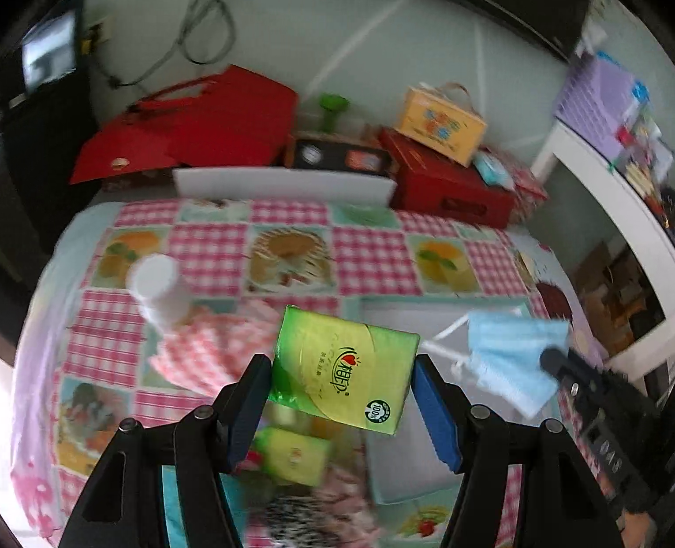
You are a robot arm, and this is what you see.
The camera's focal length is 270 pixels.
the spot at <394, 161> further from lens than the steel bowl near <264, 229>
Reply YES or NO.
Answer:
No steel bowl visible.
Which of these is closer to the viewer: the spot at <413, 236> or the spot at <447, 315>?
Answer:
The spot at <447, 315>.
